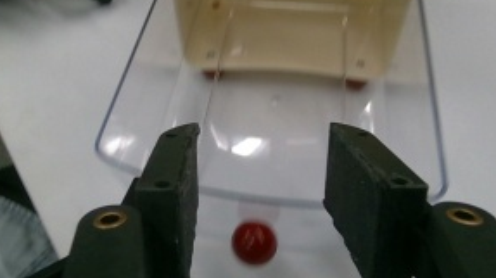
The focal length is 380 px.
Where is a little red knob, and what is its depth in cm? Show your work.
Position in the image: (253, 239)
Edges: (232, 243), (275, 243)
Size in pixels = 275 - 232 = 43 px
True size ≈ 1.7 cm
Distance from the camera = focal length · true size / size in pixels = 380 · 1.7 / 43 = 15.0 cm
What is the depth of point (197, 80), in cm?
25.2
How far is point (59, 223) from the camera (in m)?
0.182
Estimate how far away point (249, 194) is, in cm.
18.8
